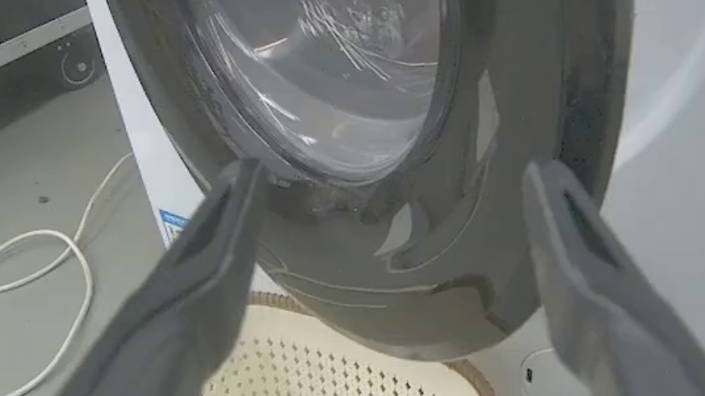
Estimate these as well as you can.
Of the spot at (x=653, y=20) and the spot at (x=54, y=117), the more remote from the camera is the spot at (x=54, y=117).
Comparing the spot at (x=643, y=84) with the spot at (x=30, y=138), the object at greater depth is the spot at (x=30, y=138).
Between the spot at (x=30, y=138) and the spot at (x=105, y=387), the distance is 133.6 cm.
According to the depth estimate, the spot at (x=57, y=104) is 138.1 cm from the camera.
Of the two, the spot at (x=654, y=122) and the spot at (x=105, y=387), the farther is the spot at (x=654, y=122).
